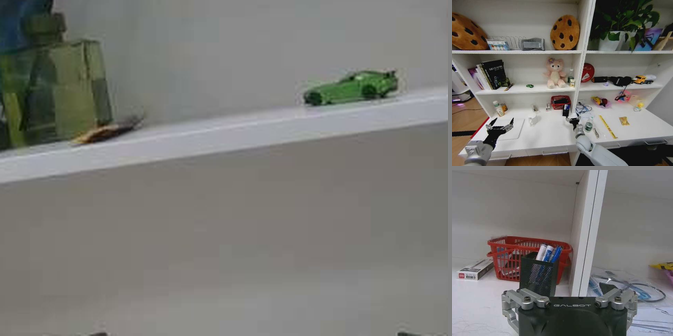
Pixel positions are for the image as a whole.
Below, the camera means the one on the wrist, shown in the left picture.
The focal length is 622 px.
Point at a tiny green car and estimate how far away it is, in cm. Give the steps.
Pixel: (350, 88)
Endpoints: (304, 93), (397, 81)
Apparent span = sqrt((397 - 304)**2 + (93 - 81)**2) = 94 px
Physical span ~ 8.0 cm
Depth = focal length * physical span / apparent span = 622 * 8.0 / 94 = 52.9 cm
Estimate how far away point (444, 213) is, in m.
0.707
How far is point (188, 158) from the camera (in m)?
0.708
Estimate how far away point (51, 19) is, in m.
0.569
